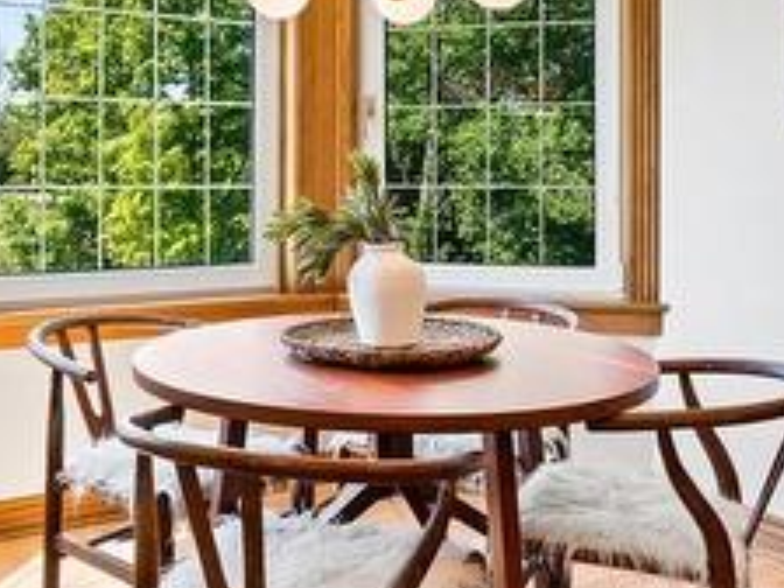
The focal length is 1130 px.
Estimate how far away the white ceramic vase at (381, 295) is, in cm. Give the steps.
Edge pixels: (387, 242), (387, 348)
Actual size ≈ 20.6 cm
Size in pixels = 348 - 242 = 106 px
Depth = focal length * actual size / size in pixels = 1130 * 20.6 / 106 = 219.6 cm
